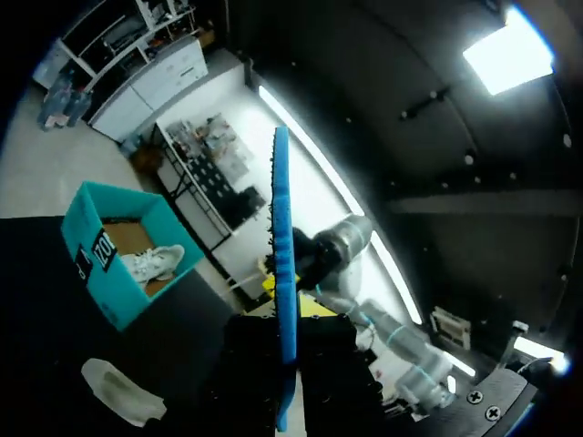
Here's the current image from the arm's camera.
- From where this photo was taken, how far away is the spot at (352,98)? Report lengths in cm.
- approximately 235.8 cm
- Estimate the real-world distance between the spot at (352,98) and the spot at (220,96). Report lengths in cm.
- approximately 245.7 cm
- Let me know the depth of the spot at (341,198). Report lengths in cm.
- approximately 343.7 cm
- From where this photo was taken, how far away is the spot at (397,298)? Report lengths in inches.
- approximately 147.0 in
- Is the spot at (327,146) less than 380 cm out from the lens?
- yes
